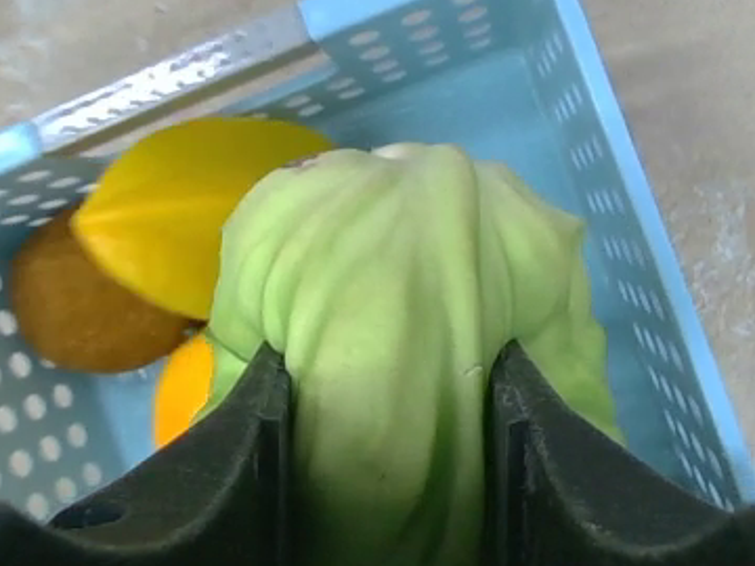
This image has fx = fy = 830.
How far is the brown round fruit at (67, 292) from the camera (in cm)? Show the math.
Real size ≈ 5.5 cm
Edge pixels: (21, 248), (143, 365)
Size in pixels = √((143 - 21)² + (365 - 248)²) = 169 px
Depth = focal length × real size / size in pixels = 830 × 5.5 / 169 = 27.0 cm
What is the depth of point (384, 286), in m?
0.124
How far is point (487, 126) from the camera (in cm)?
28.1
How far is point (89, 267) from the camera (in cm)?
25.8
